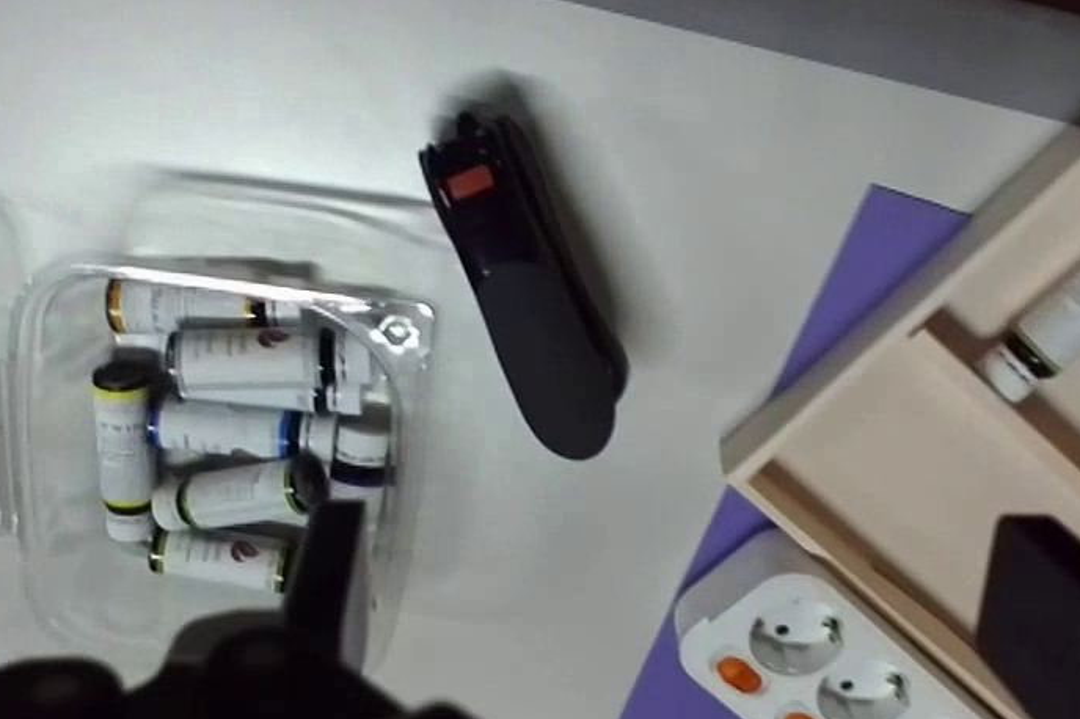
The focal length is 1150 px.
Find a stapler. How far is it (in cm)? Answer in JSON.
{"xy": [537, 308], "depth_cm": 40.6}
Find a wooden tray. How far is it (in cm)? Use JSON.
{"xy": [1041, 435], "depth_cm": 45.1}
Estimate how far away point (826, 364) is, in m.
0.458
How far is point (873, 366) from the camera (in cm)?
46.0
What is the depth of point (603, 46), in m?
0.420
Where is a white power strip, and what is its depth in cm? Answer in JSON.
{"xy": [768, 602], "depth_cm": 47.9}
